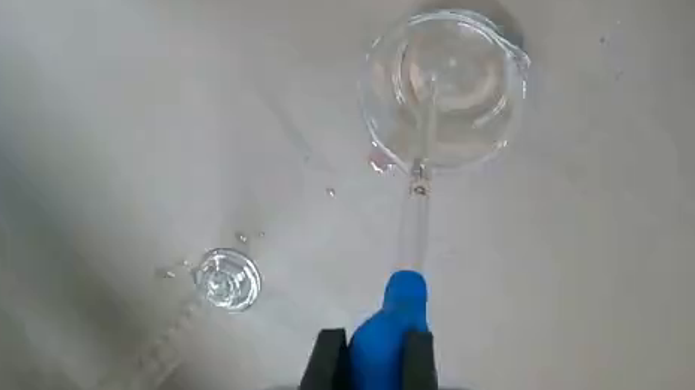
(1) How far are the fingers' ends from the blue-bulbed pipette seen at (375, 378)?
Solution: 1.7 cm
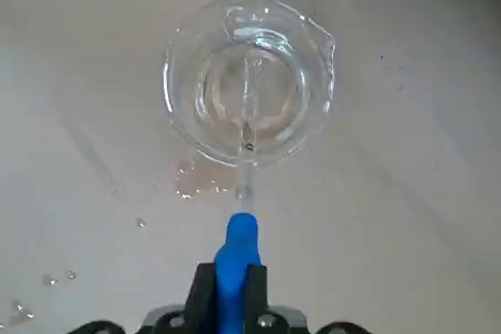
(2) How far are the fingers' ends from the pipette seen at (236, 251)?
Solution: 1.3 cm
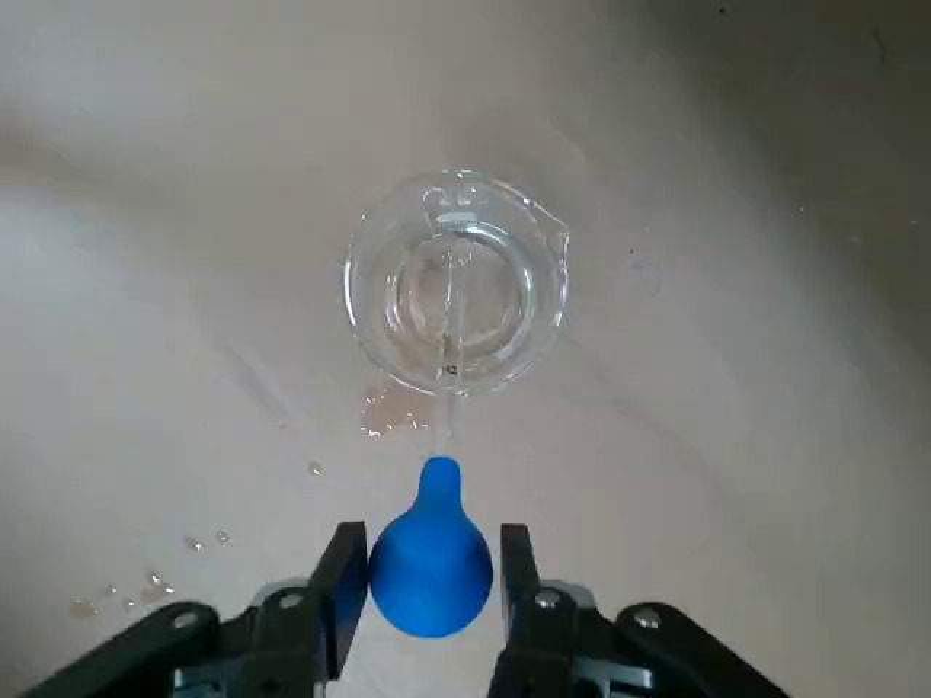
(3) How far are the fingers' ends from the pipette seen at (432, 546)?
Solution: 0.6 cm
